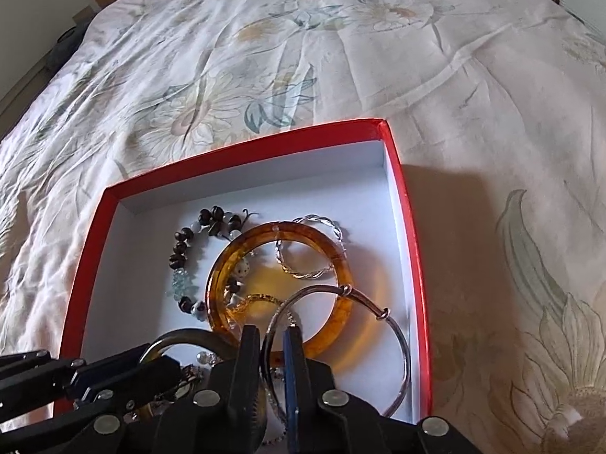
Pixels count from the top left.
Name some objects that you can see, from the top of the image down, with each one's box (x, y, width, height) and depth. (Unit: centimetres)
1. amber bangle: [206, 221, 147, 137]; 16.4 cm
2. dark bangle: [140, 328, 98, 36]; 15.2 cm

